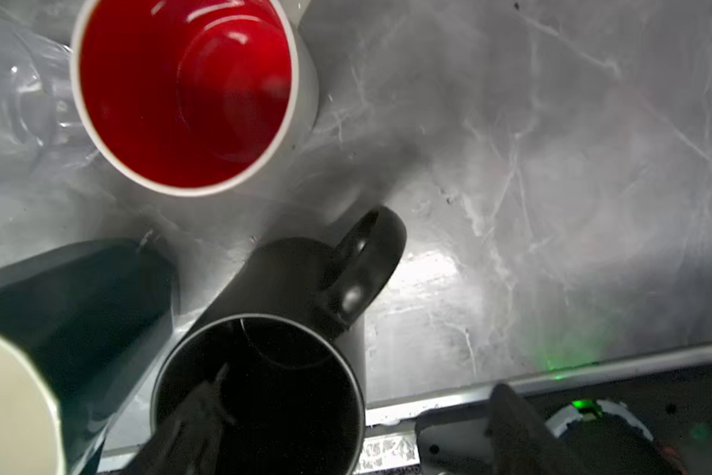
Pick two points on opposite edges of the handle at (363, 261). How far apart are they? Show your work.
Actual size ≈ 5.0 cm
Edges: (326, 312), (398, 216)
Apparent size = √((398 − 326)² + (312 − 216)²) = 120 px
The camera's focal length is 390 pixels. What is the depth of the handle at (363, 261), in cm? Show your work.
Depth = focal length × actual size ÷ apparent size = 390 × 5.0 ÷ 120 = 16.2 cm
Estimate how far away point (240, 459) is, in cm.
16.7
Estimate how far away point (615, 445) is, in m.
0.22
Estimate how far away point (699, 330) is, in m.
0.23
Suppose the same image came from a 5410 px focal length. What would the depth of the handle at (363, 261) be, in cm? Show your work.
Depth = focal length × actual size ÷ apparent size = 5410 × 5.0 ÷ 120 = 225.4 cm
